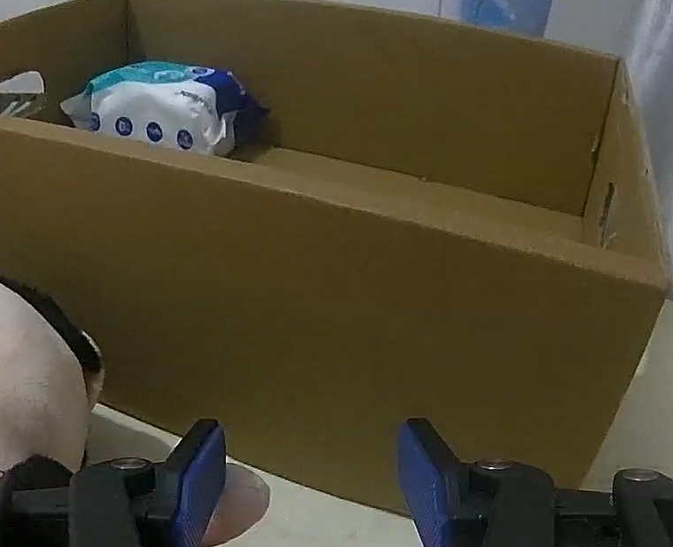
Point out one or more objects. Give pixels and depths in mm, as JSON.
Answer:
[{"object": "cardboard box", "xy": [319, 274], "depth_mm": 203}]

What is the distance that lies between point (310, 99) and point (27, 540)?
1.381 ft

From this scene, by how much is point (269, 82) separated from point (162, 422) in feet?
0.959

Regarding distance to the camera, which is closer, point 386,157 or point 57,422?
point 57,422

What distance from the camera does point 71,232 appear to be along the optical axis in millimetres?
226

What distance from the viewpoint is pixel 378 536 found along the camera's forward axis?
22.9 cm

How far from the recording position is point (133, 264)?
223 mm

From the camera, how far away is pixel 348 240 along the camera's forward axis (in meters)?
0.194

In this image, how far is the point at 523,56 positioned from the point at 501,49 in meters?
0.015

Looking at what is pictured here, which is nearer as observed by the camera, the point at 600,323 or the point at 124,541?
the point at 124,541

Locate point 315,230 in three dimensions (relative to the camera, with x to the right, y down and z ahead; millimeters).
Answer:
(-6, -13, 195)

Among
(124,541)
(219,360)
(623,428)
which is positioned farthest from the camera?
(623,428)

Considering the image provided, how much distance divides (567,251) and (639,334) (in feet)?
0.109

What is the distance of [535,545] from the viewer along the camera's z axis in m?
0.072

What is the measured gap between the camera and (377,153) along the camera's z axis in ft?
1.547

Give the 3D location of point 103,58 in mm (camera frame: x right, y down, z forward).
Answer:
(-175, -162, 460)

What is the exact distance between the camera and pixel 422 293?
7.62 inches

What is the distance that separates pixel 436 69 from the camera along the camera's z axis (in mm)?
427
